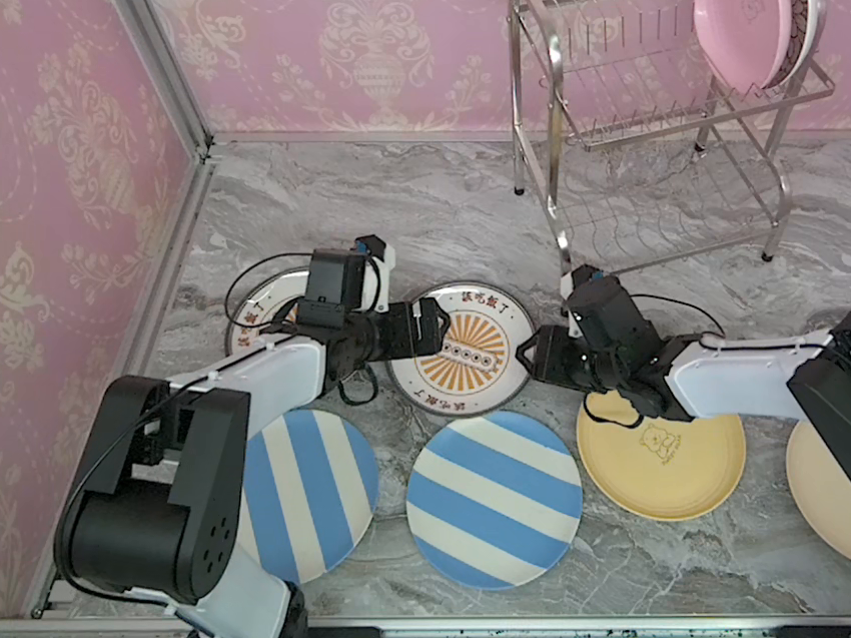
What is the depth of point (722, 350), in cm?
67.1
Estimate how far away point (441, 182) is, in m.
1.183
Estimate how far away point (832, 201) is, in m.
1.150
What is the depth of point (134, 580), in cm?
46.1
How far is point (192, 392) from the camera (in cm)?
51.4
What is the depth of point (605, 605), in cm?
79.6
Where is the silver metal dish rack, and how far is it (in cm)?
(644, 159), 121.1 cm
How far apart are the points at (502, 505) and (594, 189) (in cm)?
50.3
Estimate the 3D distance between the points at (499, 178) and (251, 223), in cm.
38.4
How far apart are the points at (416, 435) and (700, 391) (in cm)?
39.3
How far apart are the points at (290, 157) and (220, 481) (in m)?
0.806
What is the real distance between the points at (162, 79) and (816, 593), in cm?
111.6
